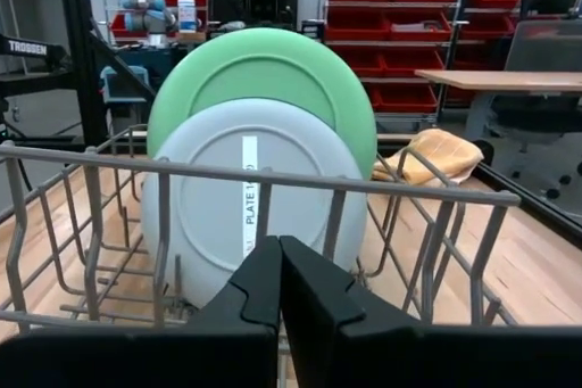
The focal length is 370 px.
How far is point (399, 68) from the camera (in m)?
3.42
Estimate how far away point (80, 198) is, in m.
0.55
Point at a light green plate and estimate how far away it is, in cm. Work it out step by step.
Location: (260, 63)
Edge pixels: (162, 87), (370, 107)
Apparent size = sqrt((370 - 162)**2 + (107 - 87)**2) = 209 px
True size ~ 20.1 cm
Distance from the camera = focal length * true size / apparent size = 370 * 20.1 / 209 = 35.6 cm
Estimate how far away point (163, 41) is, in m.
2.48
